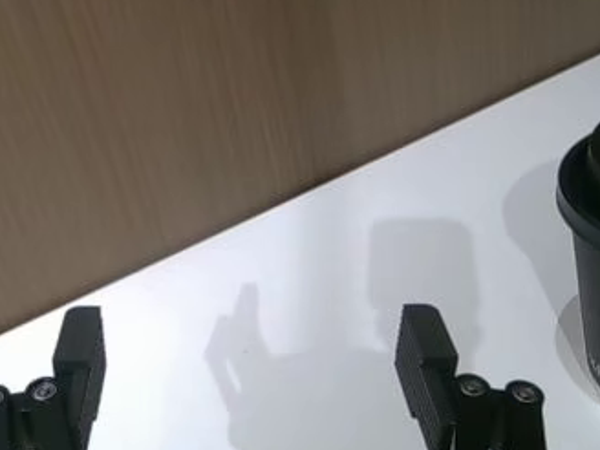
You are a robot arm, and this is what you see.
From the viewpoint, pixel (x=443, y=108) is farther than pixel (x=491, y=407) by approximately 338 millimetres.
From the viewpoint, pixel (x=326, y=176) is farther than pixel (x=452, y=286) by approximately 105 millimetres.
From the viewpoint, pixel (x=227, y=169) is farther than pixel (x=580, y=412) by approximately 133 millimetres.
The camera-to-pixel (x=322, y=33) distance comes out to 417 millimetres.
